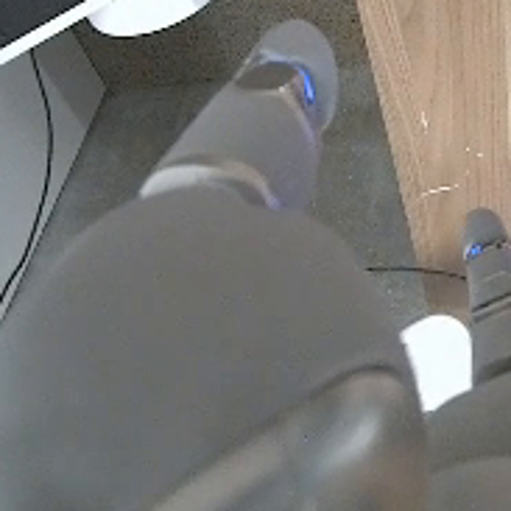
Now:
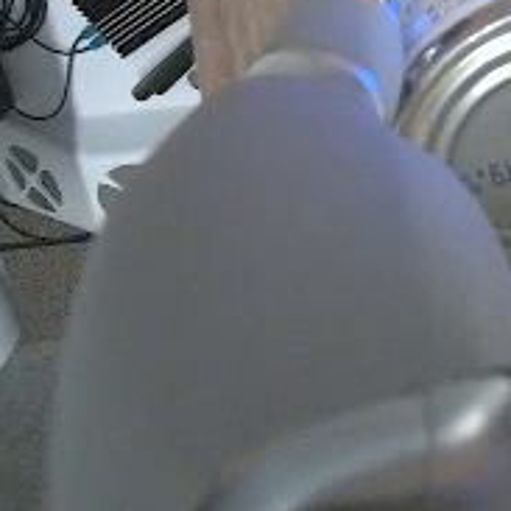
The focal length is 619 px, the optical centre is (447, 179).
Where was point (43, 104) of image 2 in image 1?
out of view
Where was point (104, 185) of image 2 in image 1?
out of view
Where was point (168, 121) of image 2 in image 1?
out of view
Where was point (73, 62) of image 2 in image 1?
out of view
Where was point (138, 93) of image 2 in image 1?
out of view
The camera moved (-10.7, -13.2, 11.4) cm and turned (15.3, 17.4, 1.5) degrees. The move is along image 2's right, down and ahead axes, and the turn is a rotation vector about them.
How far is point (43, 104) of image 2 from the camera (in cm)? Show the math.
Match in image 1: out of view, so can't triangulate
Estimated depth ≈ 73.4 cm
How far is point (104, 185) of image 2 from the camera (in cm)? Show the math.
Match in image 1: out of view, so can't triangulate
Estimated depth ≈ 77.4 cm
